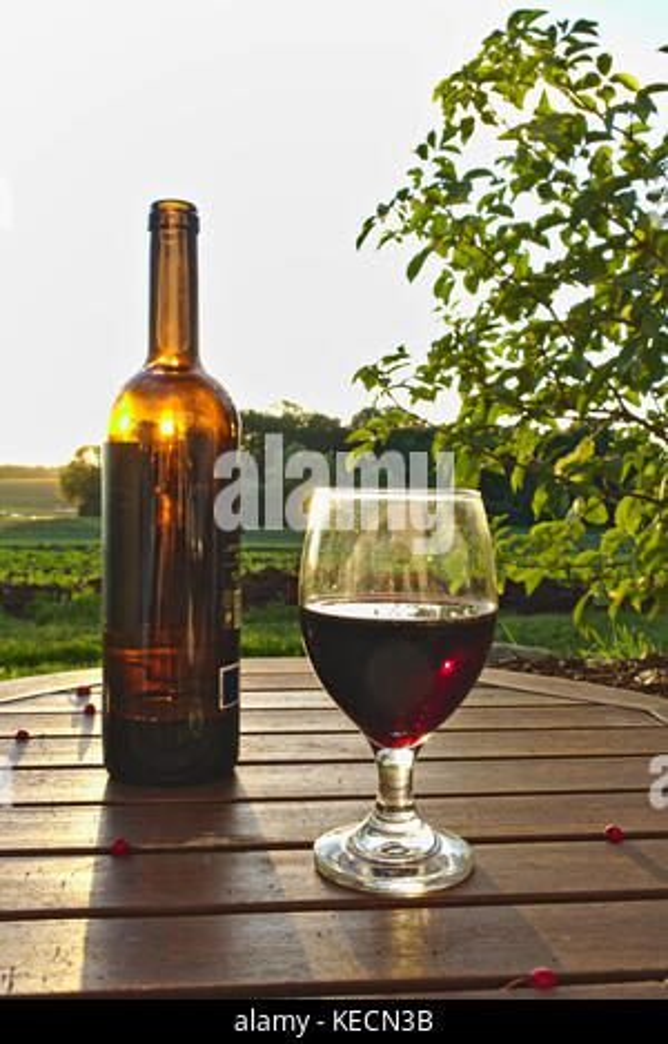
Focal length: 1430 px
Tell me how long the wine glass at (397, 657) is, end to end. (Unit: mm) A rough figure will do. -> 171 millimetres
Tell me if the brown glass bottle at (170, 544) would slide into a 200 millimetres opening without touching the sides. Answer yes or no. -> Yes
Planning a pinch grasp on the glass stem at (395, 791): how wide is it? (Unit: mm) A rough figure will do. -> 14 millimetres
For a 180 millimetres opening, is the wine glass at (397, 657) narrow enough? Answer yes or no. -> Yes
